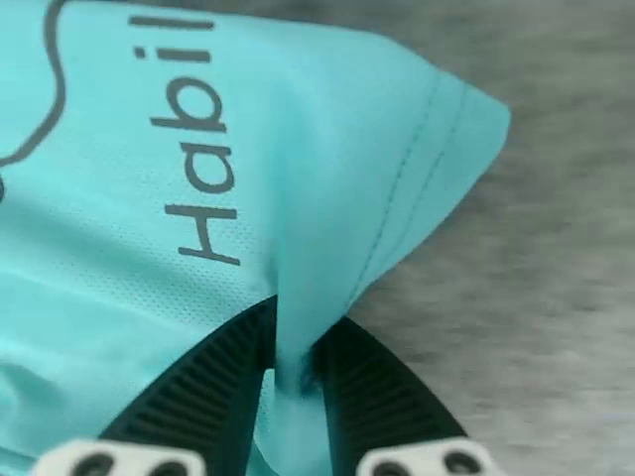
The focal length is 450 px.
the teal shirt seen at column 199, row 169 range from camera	12 cm
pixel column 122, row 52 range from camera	11 cm
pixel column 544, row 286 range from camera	14 cm
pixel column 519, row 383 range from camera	16 cm
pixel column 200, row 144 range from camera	12 cm
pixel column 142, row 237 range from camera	13 cm
